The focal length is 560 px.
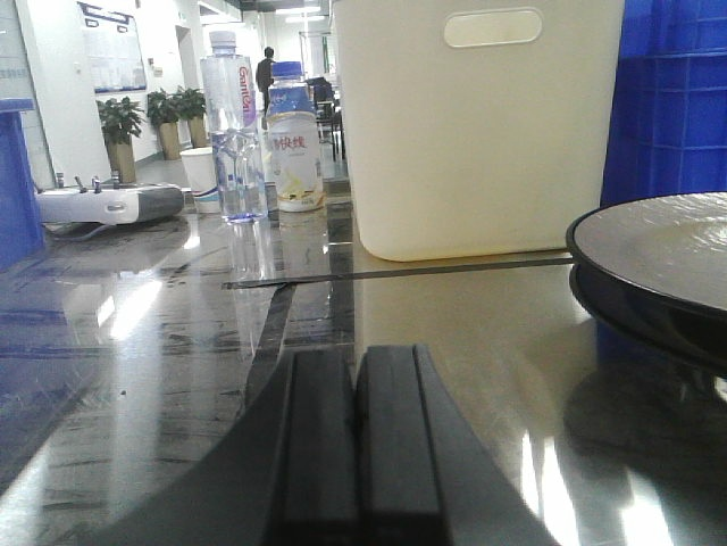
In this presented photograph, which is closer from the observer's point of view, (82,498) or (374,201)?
(82,498)

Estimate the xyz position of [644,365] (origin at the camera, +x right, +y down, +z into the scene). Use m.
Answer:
(0.165, 0.066, 0.318)

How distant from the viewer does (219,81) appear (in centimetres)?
65.7

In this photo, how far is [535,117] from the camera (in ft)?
1.53

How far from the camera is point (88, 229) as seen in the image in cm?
69.4

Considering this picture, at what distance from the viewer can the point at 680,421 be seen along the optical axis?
10.55 inches

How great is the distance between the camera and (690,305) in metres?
0.23

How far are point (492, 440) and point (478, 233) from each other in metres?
0.26

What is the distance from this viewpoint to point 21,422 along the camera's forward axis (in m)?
0.31

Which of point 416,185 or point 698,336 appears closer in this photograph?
point 698,336

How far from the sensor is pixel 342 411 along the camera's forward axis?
3.53 inches

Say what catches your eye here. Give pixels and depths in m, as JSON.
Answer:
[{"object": "paper cup", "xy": [201, 181], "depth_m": 0.744}, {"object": "disk", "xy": [659, 256], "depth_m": 0.329}]

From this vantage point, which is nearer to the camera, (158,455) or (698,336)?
(698,336)

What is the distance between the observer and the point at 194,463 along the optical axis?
0.26 meters

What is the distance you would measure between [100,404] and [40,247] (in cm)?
40.0

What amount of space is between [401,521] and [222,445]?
28 mm

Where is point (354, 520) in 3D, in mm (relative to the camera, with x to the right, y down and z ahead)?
(0, 34, 71)

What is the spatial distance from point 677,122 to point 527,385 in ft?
1.03
